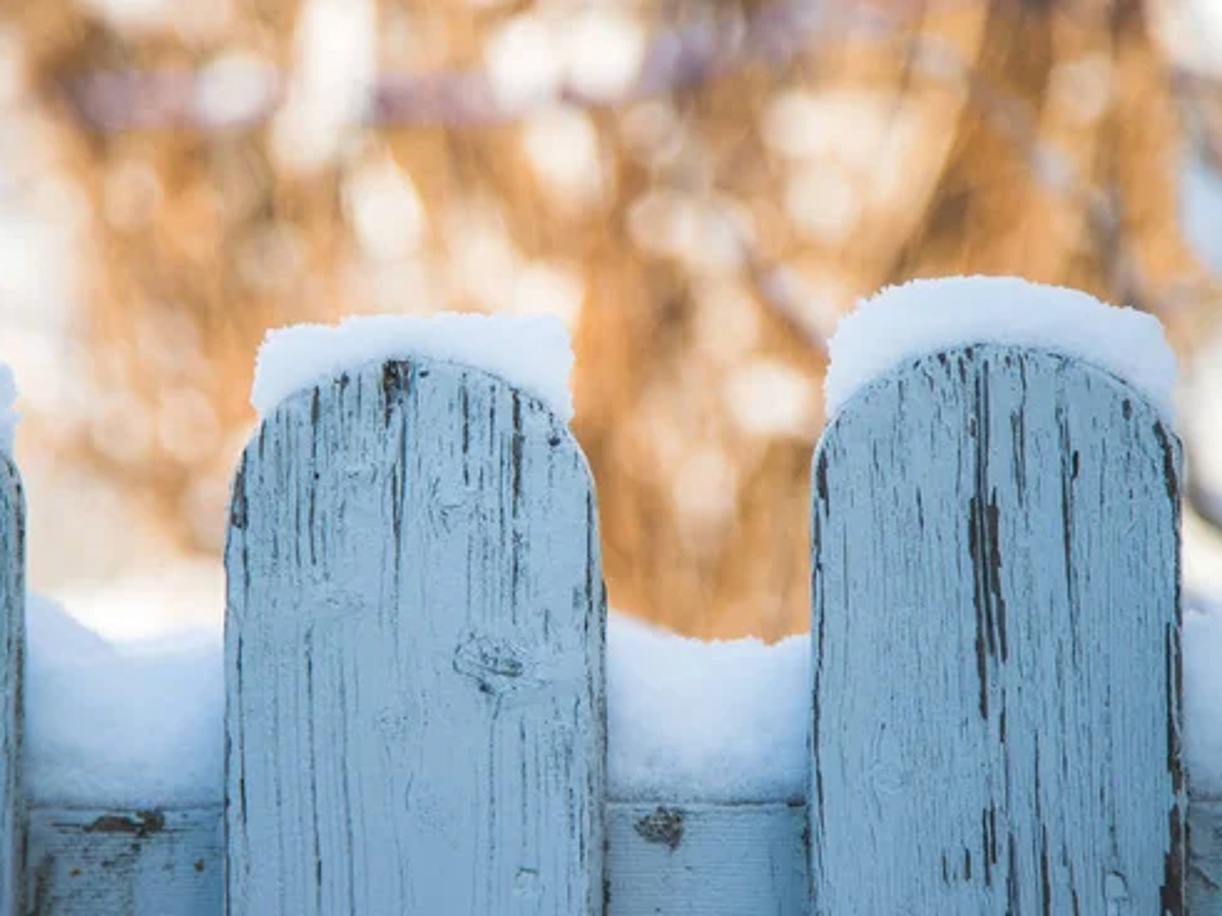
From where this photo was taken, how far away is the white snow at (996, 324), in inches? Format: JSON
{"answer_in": 14.8}
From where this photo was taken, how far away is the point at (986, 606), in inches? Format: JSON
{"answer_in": 14.8}
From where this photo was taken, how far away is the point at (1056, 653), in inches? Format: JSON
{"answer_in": 14.8}
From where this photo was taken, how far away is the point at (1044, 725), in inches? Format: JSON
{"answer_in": 14.7}
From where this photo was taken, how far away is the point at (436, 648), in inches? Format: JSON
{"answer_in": 14.9}
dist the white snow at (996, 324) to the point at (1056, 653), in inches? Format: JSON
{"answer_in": 3.4}
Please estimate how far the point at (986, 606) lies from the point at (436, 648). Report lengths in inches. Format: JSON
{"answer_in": 5.6}
